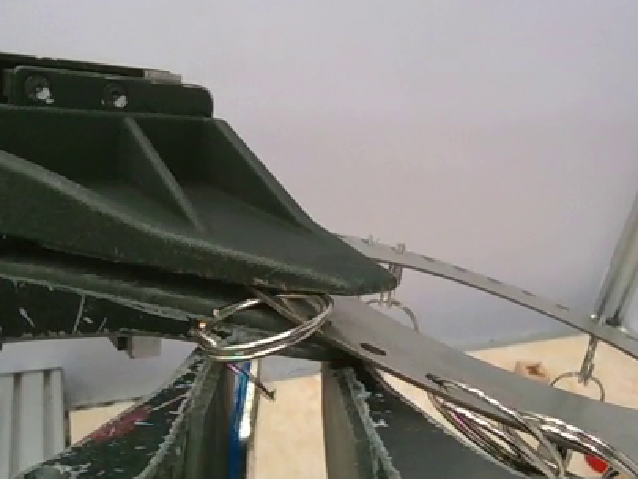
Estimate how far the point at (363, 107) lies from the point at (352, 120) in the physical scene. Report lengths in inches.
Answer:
0.6 inches
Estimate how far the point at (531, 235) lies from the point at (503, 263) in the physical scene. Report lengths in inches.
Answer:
1.9 inches
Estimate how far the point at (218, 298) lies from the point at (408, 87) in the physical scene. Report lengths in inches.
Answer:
23.1 inches
